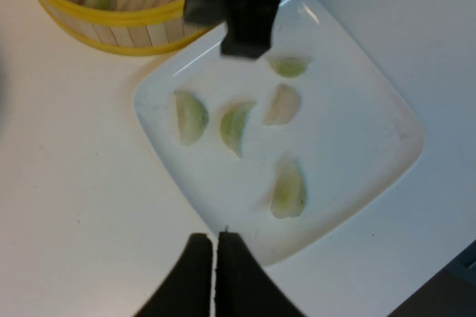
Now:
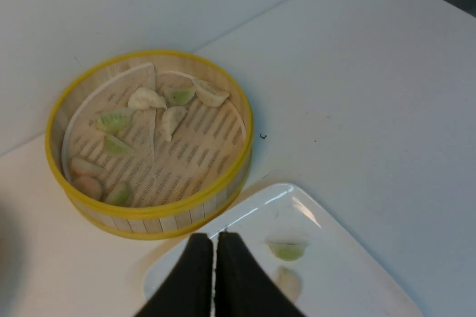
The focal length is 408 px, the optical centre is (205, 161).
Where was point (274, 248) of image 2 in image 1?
[274, 64]
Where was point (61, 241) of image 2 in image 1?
[39, 55]
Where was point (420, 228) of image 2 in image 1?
[437, 41]
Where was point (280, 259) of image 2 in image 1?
[280, 76]
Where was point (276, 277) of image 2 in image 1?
[275, 94]
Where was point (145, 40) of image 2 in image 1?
out of view
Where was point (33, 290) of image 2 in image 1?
[16, 107]
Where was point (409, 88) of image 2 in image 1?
out of view
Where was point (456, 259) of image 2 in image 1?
[469, 75]
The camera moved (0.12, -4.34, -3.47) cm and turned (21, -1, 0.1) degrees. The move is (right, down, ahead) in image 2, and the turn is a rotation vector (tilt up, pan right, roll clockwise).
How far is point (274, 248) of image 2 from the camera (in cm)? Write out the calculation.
Same point in image 1: (274, 64)
Lens distortion: small
Corrected for the turn = (274, 64) rotated by (-21, 1, -0.1) degrees = (280, 215)
Disparity in y = 215 - 248 = -33 px
Pixels from centre = 215 - 161 = 54 px
Depth = (focal length * move down - pixels from centre * move ahead) / disparity = (408 * (-4.34) - 54 * (-3.47)) / (-33) = (-1770.72 - (-187.38)) / (-33) = -1583.34 / (-33) = 48.0 cm
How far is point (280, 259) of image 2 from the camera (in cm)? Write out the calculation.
Same point in image 1: (280, 76)
Lens distortion: small
Corrected for the turn = (280, 76) rotated by (-21, 1, -0.1) degrees = (287, 227)
Disparity in y = 227 - 259 = -32 px
Pixels from centre = 227 - 161 = 66 px
Depth = (focal length * move down - pixels from centre * move ahead) / disparity = (408 * (-4.34) - 66 * (-3.47)) / (-32) = (-1770.72 - (-229.02)) / (-32) = -1541.7 / (-32) = 48.2 cm
